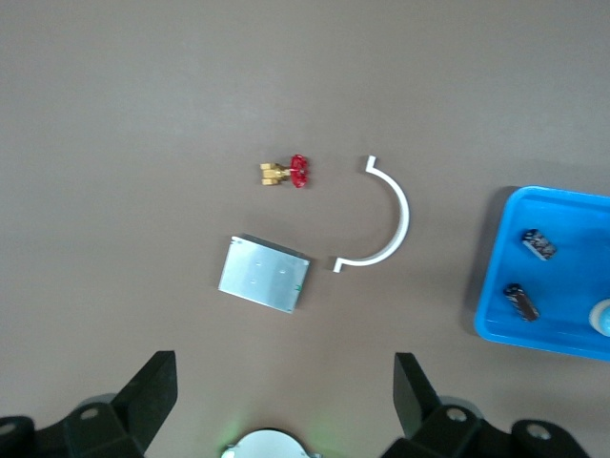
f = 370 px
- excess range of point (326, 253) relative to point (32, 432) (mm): 533
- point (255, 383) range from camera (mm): 694
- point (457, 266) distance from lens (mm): 623
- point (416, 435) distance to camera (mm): 93
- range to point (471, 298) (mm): 632
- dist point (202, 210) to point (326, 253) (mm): 225
